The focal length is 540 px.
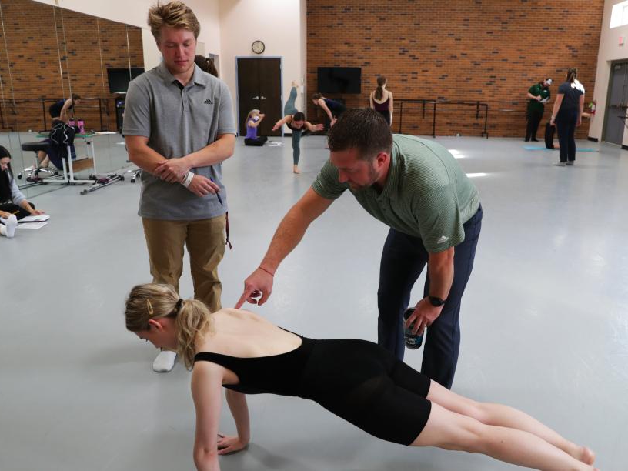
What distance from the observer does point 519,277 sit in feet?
11.9

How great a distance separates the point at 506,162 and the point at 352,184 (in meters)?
8.48

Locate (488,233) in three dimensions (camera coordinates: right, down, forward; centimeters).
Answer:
(156, -2, 473)

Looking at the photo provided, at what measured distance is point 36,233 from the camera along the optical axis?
4.69 m

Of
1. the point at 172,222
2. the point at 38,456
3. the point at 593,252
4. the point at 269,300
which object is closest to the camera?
the point at 38,456

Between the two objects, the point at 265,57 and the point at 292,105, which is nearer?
the point at 292,105

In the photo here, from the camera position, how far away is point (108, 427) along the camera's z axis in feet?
6.74

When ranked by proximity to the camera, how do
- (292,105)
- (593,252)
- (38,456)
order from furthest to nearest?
(292,105) → (593,252) → (38,456)

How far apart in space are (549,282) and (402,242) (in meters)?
1.99

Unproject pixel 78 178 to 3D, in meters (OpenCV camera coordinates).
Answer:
(-3.17, -0.76, 7.35)

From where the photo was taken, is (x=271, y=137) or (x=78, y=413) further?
(x=271, y=137)

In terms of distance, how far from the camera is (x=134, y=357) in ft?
8.49

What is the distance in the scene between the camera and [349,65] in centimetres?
1415

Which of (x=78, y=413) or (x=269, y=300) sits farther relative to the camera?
(x=269, y=300)

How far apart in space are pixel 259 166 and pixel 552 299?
6007 mm

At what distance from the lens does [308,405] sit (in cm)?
220

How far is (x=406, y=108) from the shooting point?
47.1ft

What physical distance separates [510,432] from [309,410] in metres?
0.87

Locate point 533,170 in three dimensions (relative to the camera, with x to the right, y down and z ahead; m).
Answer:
(3.48, -1.03, 8.35)

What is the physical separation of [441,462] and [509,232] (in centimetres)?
328

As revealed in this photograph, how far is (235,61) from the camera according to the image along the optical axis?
13.5 m

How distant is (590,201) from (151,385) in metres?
5.44

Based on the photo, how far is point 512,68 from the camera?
13.7 meters
